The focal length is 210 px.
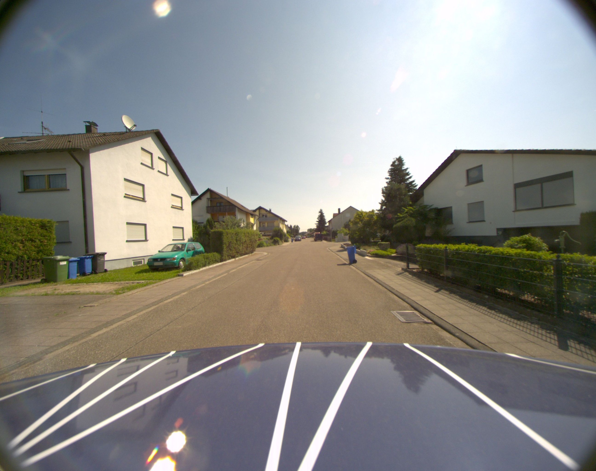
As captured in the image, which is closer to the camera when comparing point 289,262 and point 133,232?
point 289,262

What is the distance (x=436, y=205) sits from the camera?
18.4 m

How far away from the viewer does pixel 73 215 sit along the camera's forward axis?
36.6 feet

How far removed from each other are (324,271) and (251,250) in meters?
10.4

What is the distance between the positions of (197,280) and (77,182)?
30.4 ft

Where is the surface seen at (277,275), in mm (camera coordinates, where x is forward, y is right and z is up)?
(9135, -953, -1625)

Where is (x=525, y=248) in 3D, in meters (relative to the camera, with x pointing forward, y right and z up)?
(7.03, 7.61, -0.35)

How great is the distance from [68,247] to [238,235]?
29.0ft

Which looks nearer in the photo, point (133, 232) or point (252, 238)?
point (133, 232)

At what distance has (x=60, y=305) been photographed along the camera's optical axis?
5.75 metres

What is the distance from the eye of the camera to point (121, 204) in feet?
42.6

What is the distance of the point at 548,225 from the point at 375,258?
8.88 metres

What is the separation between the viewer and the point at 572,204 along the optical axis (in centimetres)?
1024

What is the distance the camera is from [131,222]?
539 inches

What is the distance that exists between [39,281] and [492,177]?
25385 mm

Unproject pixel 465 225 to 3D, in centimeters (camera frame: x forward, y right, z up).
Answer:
(1581, 1258, 97)

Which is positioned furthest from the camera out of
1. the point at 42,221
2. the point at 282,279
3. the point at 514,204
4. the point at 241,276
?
the point at 514,204

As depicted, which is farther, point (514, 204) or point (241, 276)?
point (514, 204)

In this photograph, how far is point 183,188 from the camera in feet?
65.5

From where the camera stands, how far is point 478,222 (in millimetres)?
14780

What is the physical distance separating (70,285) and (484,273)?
13.9 m

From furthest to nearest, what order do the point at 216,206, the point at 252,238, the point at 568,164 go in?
the point at 216,206 > the point at 252,238 > the point at 568,164

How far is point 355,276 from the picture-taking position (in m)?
8.29
